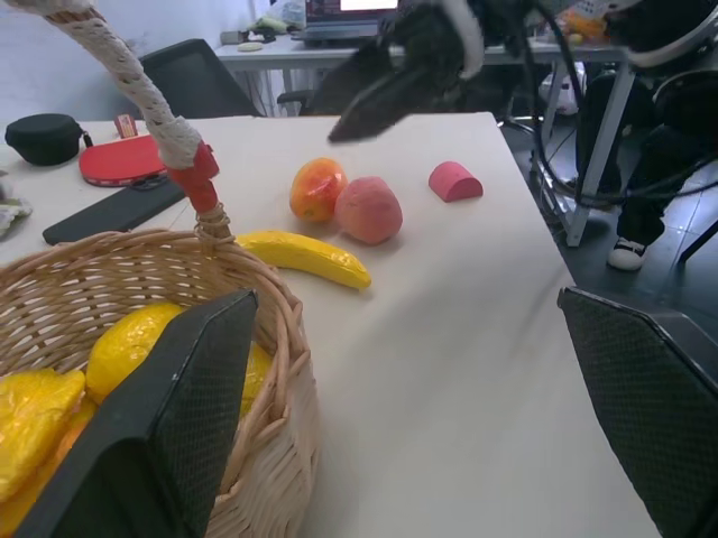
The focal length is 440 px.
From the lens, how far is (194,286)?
0.957 ft

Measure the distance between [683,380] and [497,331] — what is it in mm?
294

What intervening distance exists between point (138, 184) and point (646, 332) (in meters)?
0.657

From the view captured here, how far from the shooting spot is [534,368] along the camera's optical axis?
1.045ft

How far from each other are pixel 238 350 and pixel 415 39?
22.7 cm

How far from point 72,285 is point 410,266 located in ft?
0.908

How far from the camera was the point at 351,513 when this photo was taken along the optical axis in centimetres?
24.0

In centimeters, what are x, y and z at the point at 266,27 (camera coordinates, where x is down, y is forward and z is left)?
(-77.6, 139.2, 28.8)

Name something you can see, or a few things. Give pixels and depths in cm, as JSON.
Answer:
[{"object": "orange mango", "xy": [318, 187], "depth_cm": 47.5}]

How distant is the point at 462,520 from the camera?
237mm

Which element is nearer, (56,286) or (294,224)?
(56,286)

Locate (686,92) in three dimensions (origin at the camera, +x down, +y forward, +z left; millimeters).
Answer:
(-134, 325, -245)

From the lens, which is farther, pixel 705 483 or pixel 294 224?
pixel 294 224

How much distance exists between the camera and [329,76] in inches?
12.24

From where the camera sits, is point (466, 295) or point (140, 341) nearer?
point (140, 341)

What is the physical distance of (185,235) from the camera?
0.268 meters

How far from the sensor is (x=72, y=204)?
58.3 cm

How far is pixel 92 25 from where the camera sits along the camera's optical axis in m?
0.148
